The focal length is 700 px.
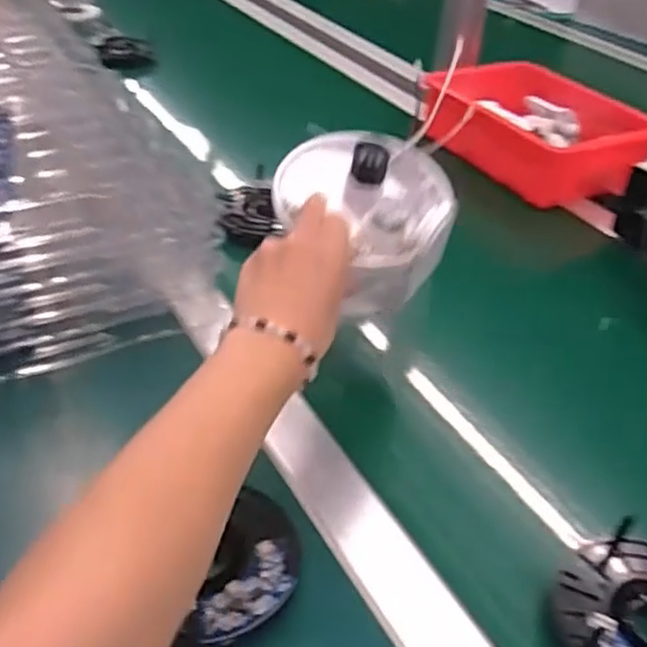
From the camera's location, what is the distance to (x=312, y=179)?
474 millimetres

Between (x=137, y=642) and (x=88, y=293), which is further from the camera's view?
(x=88, y=293)

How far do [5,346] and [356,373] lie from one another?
259 mm

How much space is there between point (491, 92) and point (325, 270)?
627 mm

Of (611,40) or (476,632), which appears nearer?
(476,632)

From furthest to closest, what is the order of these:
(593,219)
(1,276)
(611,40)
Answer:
(611,40), (593,219), (1,276)

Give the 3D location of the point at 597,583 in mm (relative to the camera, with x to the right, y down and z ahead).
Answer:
(149, 141, 375)

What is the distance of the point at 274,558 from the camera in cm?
36.0

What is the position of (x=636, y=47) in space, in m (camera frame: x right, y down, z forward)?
(0.601, -0.530, 1.339)

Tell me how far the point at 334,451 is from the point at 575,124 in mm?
587

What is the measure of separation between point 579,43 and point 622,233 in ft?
3.00

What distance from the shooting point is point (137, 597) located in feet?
0.74

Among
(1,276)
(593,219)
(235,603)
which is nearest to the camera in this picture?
(235,603)

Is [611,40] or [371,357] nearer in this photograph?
[371,357]

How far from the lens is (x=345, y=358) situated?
557 mm

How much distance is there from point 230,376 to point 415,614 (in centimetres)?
16.6

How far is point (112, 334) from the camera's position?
533 millimetres

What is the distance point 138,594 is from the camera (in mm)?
226

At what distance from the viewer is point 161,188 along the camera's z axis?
501 millimetres

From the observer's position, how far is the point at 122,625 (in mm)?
216

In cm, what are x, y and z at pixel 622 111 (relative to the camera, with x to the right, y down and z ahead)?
(36.0, -25.6, 83.9)

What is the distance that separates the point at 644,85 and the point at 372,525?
122.0cm

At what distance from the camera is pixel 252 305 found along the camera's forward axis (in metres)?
0.38
